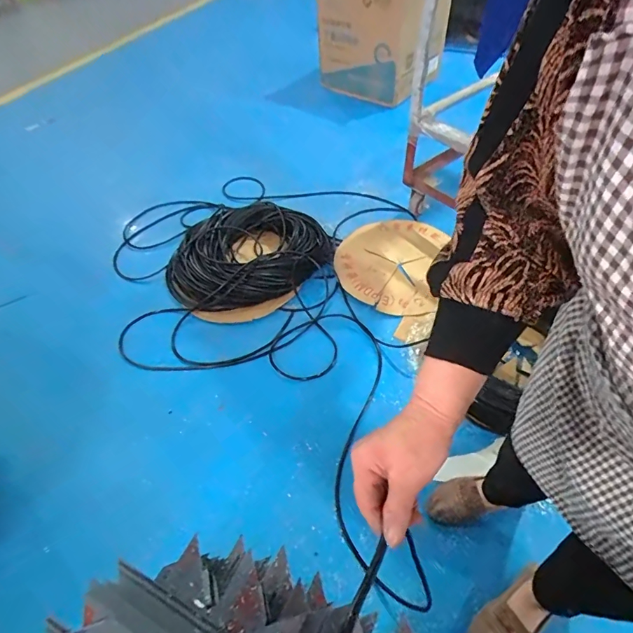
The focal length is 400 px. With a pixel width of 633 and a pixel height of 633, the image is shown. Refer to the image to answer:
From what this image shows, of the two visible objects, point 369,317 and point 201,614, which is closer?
point 201,614

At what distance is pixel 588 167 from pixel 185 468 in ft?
3.592

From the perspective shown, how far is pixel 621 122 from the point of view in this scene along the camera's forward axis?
0.613 ft

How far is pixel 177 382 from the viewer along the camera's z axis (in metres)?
1.195

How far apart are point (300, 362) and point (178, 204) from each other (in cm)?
90.1

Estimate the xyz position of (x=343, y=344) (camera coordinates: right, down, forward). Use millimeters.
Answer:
(83, 89, 1251)

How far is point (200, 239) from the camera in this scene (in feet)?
4.883

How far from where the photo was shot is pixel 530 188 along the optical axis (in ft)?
1.023

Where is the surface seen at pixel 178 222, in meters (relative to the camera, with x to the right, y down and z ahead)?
(-0.560, -0.380, 1.643)

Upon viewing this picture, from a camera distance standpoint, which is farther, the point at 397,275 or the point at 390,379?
the point at 397,275

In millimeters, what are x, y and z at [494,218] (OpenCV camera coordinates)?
(143, -79, 325)

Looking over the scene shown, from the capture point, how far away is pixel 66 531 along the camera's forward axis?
1163mm

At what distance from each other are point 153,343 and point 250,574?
0.993 m

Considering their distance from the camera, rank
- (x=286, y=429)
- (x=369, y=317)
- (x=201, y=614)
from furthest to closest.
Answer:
(x=369, y=317) > (x=286, y=429) > (x=201, y=614)

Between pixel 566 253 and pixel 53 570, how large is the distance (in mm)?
1441

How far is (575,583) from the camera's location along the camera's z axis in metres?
0.686

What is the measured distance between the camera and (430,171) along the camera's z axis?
1.526m

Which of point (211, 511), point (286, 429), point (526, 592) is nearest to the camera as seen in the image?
point (526, 592)

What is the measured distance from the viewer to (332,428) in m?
1.087

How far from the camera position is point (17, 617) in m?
1.032

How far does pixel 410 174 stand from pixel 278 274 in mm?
622

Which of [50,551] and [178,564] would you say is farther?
[50,551]

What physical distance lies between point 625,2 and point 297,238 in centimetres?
125.8
